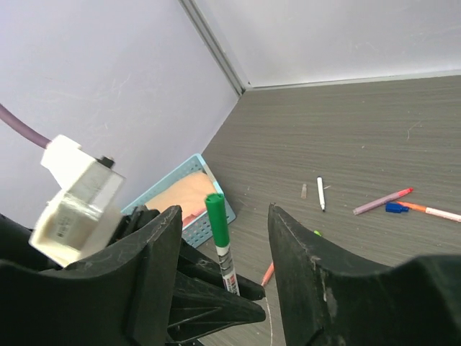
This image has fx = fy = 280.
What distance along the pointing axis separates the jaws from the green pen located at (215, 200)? about 20mm
